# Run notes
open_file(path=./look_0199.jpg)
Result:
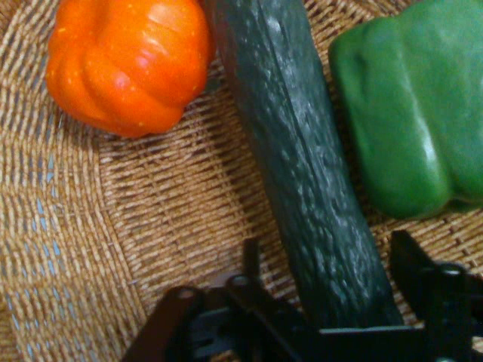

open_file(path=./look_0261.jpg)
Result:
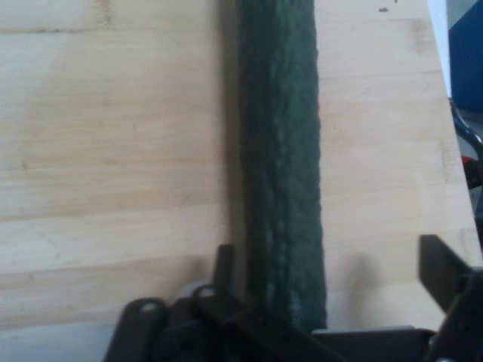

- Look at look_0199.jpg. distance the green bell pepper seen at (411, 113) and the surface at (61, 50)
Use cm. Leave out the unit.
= 14.7
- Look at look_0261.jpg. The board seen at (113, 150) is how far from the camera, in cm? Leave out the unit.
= 21.9
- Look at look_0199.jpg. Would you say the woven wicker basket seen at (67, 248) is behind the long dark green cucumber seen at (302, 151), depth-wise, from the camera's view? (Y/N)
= Y
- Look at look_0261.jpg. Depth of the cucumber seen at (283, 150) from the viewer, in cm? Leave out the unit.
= 18.9
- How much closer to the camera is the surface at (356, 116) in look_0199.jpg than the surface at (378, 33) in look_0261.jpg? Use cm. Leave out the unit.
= 7.5
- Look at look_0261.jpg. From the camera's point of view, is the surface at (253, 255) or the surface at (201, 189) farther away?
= surface at (201, 189)
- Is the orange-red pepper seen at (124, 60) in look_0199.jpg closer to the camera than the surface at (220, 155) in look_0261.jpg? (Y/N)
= Y
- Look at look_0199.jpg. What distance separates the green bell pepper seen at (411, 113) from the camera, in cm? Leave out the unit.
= 16.5
